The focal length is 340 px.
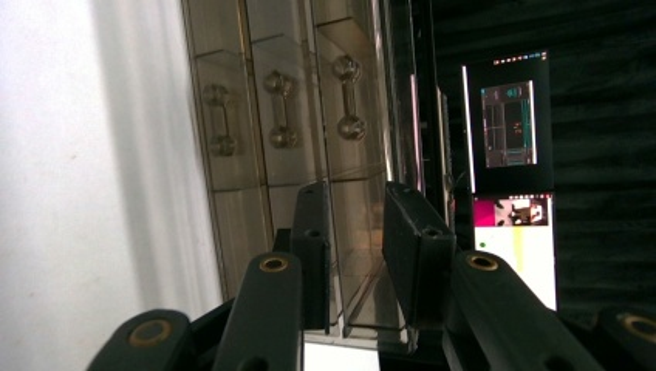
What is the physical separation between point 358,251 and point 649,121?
6.376 ft

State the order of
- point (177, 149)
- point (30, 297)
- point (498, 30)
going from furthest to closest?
1. point (498, 30)
2. point (177, 149)
3. point (30, 297)

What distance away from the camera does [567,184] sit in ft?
5.205

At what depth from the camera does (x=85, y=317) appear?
0.122 meters

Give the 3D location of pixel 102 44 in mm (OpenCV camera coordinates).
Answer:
(-90, -57, 133)

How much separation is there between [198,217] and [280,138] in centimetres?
6.3

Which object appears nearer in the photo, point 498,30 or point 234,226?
point 234,226

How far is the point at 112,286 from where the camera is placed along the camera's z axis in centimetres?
13.2

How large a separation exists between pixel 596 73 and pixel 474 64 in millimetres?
602

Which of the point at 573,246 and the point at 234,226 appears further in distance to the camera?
the point at 573,246

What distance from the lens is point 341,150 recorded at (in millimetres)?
157

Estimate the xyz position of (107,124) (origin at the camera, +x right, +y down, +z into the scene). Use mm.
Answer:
(-88, -24, 134)

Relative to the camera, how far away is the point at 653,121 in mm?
1466

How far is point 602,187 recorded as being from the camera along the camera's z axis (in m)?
1.550

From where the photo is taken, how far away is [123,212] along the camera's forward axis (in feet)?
0.454

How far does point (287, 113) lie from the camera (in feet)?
0.530

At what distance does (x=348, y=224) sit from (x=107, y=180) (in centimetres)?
10.4

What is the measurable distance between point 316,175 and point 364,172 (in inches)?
0.92

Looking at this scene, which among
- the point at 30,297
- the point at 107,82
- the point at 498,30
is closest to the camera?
the point at 30,297

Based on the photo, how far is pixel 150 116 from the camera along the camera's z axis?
153 millimetres

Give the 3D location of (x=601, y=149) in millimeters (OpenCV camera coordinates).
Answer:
(1257, -166, 1531)

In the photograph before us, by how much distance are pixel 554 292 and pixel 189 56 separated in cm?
168.6

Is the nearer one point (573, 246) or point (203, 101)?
point (203, 101)
